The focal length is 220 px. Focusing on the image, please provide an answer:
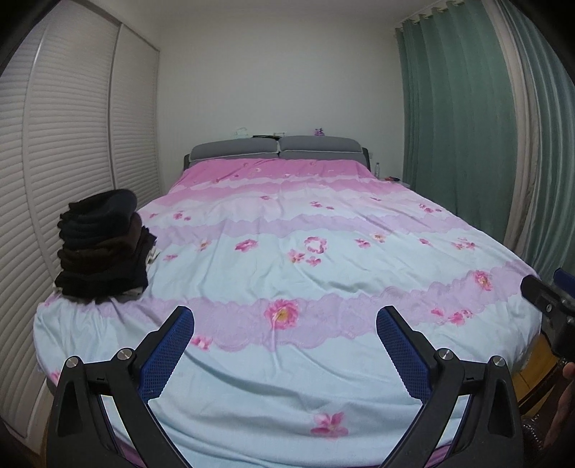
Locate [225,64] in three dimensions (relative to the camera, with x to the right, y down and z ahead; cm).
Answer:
(-70.3, -208.2, 186.1)

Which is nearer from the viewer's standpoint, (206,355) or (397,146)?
(206,355)

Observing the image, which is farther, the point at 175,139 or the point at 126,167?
the point at 175,139

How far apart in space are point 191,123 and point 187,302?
7.988ft

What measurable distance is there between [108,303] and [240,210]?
24.24 inches

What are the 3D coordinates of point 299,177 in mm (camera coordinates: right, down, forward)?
(91, -467, 1486)

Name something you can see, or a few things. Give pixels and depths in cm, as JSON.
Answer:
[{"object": "grey headboard", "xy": [277, 149], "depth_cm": 211.6}]

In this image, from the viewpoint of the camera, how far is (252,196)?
1043 mm

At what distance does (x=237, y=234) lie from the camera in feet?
2.313

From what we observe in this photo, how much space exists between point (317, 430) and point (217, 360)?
0.650ft

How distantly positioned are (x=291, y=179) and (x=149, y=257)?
1.085 m

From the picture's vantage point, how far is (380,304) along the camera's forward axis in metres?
0.454

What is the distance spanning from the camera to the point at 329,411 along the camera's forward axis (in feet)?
0.716

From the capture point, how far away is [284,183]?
52.76 inches

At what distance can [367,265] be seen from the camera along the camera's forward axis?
558mm

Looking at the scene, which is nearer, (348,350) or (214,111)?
(348,350)

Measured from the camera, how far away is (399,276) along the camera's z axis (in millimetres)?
525

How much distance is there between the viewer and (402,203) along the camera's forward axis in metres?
0.970
